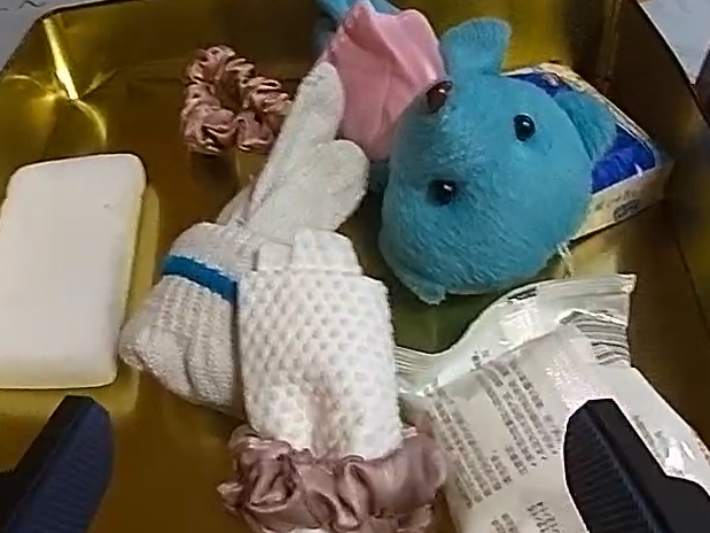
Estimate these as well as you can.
- Which side edge of the image is the white packet at 498,423 not nearer to than the smaller scrunchie at 236,107, left or right?
[A] right
[B] left
- B
- Suppose the white foam block at 45,314 is to be moved into the blue plush bear's column of the photo. Is the needed shift toward the left?
[A] yes
[B] no
- B
- Going left to right through the image, is the smaller scrunchie at 236,107 the first of the blue plush bear and the smaller scrunchie at 236,107 you would count?
[A] yes
[B] no
- A
- If the white foam block at 45,314 were spun around to face directly toward the pink satin scrunchie at 376,506, which side of the picture would it be facing, left or right?
[A] right
[B] left
- A
- In the camera's view, should the gripper head right or left to get from the white packet at 498,423 to the pink satin scrunchie at 376,506?
[A] right
[B] left
- B
- In top-left-origin pixel coordinates, is the y of the pink satin scrunchie at 376,506 minus the y of the blue plush bear positive or negative?
[A] negative
[B] positive
- B
